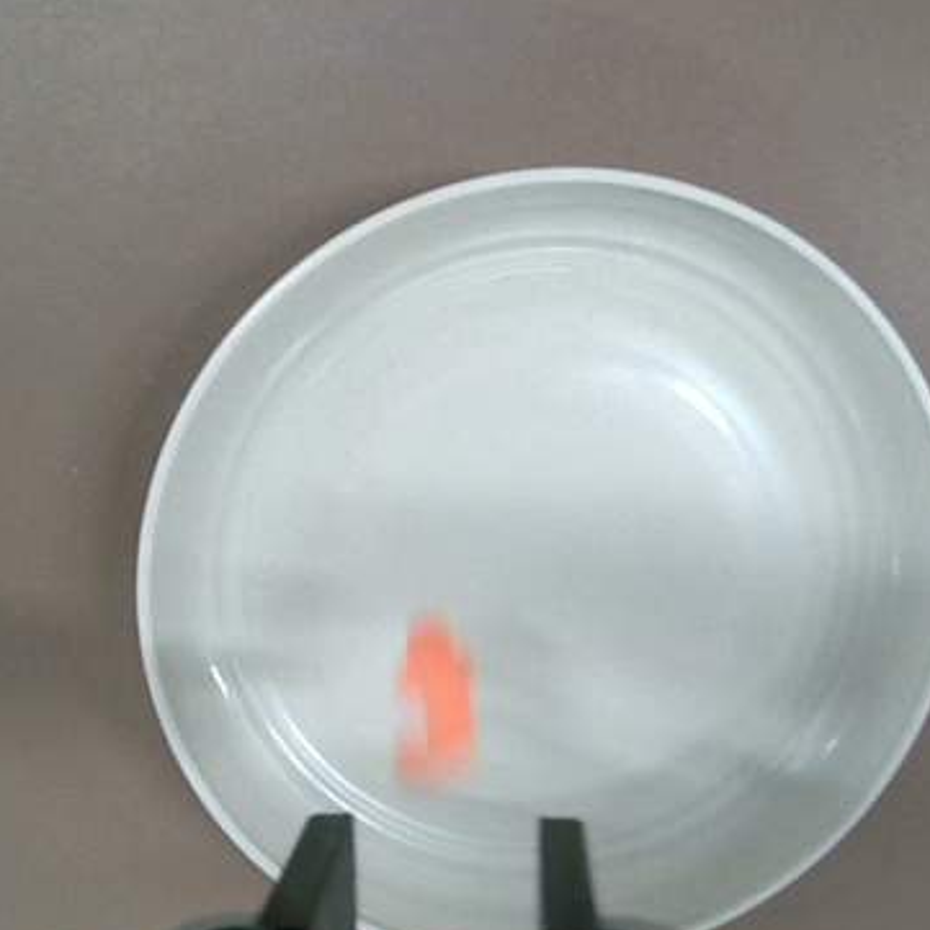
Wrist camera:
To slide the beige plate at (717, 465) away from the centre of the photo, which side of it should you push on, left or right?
left
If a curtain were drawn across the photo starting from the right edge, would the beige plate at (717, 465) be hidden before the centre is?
yes
